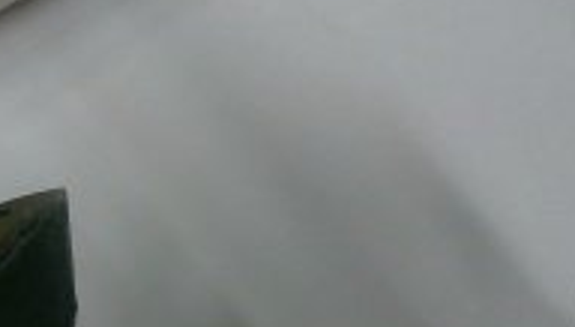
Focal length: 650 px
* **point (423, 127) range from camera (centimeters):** 19.2
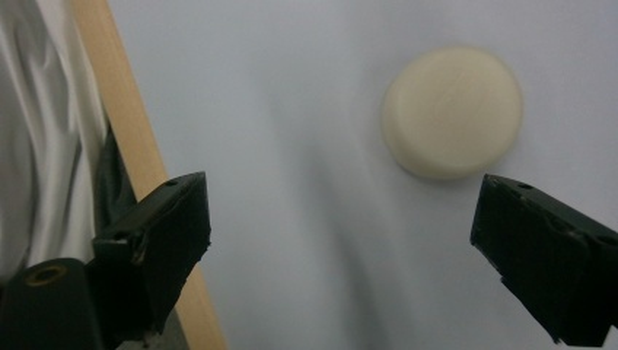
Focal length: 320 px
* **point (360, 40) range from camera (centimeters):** 18.8
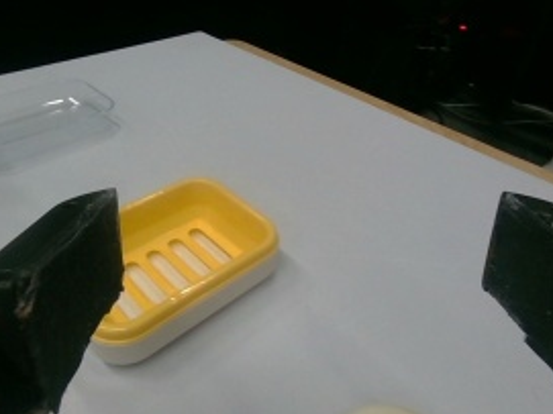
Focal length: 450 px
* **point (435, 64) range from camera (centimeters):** 192.6
